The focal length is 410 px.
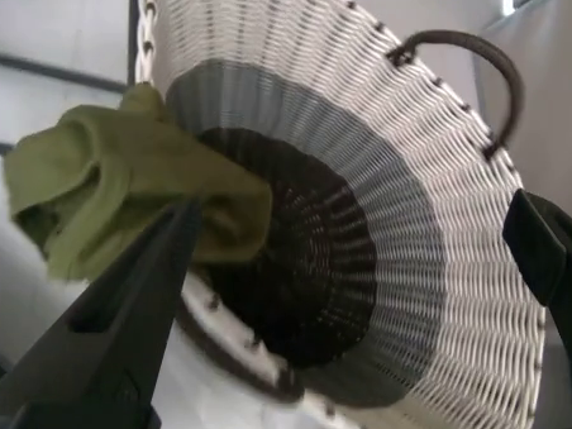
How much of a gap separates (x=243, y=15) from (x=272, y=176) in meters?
0.29

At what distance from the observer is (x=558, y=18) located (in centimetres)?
84.7

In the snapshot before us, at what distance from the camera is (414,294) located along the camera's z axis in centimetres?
54.1

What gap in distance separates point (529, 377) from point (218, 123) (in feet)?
1.51

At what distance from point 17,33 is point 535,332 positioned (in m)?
0.82

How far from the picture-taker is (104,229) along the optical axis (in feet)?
0.70

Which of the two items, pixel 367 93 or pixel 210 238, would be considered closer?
pixel 210 238

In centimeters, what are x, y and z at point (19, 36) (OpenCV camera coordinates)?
(-41.6, -28.0, 67.1)

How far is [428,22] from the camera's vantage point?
1.03 m

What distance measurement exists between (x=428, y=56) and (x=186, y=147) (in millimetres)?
938

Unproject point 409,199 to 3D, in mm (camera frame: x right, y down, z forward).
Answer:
(160, -20, 524)

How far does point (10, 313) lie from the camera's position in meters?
0.60

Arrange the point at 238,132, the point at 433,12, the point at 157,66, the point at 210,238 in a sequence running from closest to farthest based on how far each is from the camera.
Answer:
the point at 210,238, the point at 157,66, the point at 238,132, the point at 433,12

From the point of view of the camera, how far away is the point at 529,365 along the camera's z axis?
1.226 feet

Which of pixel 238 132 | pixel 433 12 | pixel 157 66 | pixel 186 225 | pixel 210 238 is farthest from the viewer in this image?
pixel 433 12

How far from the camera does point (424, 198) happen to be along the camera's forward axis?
499mm

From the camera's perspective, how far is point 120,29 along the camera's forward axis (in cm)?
72.8

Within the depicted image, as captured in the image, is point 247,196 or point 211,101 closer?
point 247,196

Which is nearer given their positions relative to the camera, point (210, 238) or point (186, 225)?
point (186, 225)

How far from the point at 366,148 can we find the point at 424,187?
0.09 meters

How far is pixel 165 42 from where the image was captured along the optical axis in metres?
0.35

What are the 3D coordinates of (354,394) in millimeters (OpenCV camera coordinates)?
(83, 219, 491)

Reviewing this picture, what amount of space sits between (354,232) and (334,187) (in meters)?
0.08
